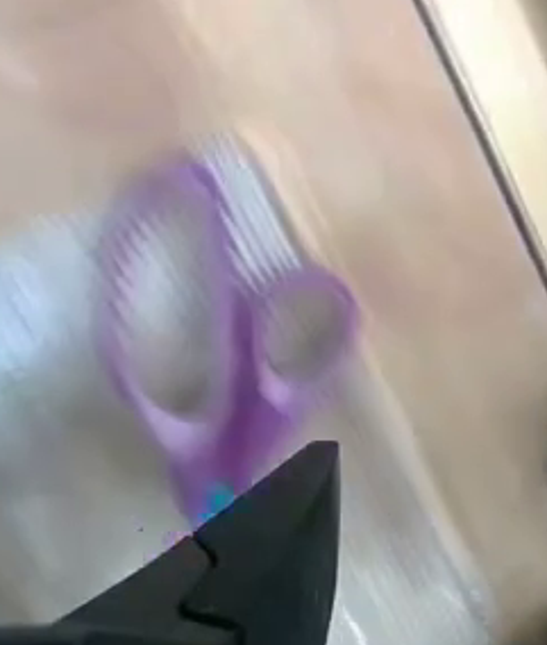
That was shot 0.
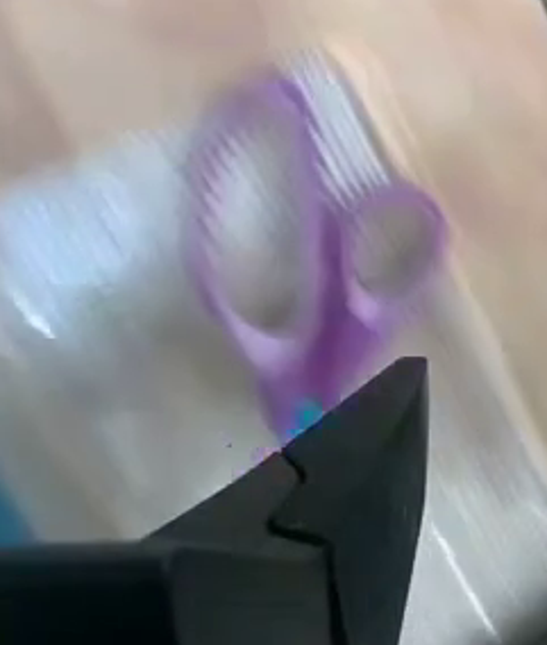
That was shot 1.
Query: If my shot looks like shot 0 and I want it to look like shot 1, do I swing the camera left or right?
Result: left
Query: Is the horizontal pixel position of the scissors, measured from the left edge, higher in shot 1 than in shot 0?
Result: yes
